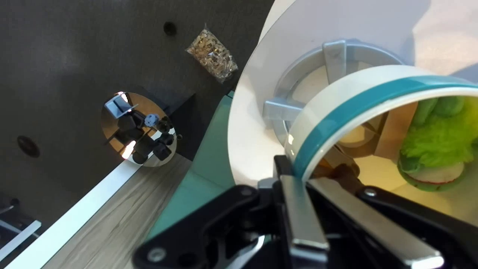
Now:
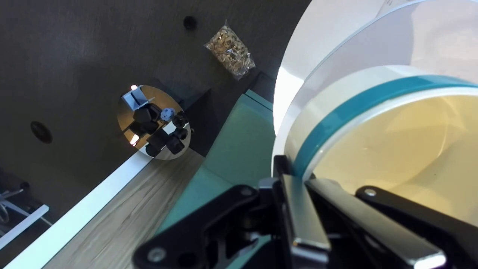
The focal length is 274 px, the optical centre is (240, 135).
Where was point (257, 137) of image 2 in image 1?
hidden
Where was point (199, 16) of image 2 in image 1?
[178, 21]
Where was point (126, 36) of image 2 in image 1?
[107, 45]
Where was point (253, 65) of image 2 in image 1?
[235, 67]
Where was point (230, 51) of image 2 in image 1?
[211, 54]
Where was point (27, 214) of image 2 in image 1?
[18, 231]
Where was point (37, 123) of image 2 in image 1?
[23, 138]
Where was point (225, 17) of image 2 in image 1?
[205, 21]
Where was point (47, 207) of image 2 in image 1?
[39, 223]
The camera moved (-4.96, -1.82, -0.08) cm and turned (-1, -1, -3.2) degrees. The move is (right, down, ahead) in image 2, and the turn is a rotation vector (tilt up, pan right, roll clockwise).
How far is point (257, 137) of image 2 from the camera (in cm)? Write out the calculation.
In image 1: hidden, so can't triangulate
Depth ≈ 125.9 cm
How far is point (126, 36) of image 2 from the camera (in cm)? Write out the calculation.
In image 1: (107, 45)
Lens distortion: small
With the camera's turn undone = (107, 45) rotated by (1, 1, 3.2) degrees = (117, 33)
Parallax in x = 117 - 126 = -9 px, too small to triangulate
Depth ≈ 169.8 cm
